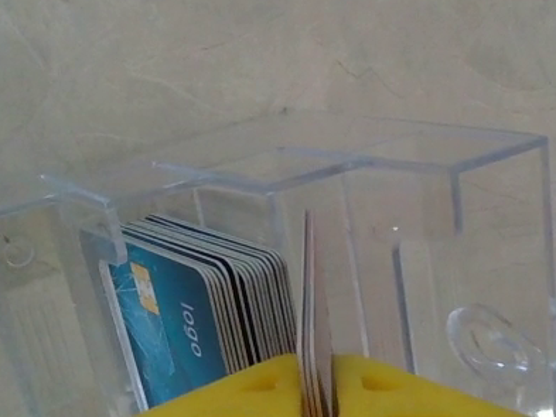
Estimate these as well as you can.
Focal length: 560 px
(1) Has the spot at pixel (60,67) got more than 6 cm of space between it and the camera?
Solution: Yes.
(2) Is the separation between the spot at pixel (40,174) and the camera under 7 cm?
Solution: No.
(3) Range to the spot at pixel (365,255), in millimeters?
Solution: 211 mm.
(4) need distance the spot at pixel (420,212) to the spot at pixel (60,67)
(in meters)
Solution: 0.139 m.
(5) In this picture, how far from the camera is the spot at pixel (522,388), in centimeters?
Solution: 27.0 cm.
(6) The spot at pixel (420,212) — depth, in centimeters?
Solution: 21.8 cm.
